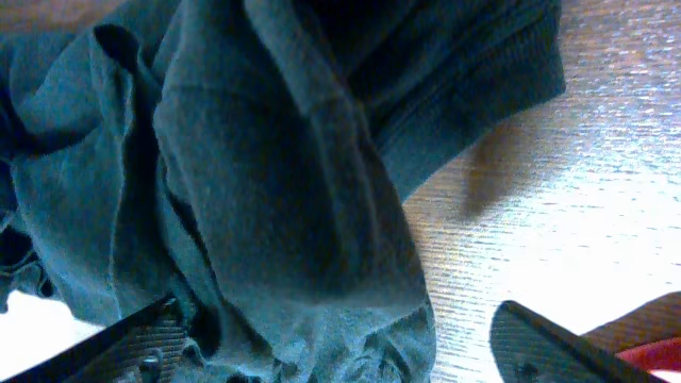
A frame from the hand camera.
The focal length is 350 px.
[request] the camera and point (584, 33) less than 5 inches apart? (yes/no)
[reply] yes
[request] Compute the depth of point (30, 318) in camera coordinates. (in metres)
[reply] It's 0.289 metres away.
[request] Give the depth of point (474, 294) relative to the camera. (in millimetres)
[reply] It's roughly 129 millimetres from the lens.
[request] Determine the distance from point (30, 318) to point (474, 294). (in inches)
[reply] Best guess: 14.0 inches.
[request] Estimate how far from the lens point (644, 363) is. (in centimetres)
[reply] The camera is 10.7 centimetres from point (644, 363).
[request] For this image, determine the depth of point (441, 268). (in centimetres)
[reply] About 13.0 centimetres from the camera.
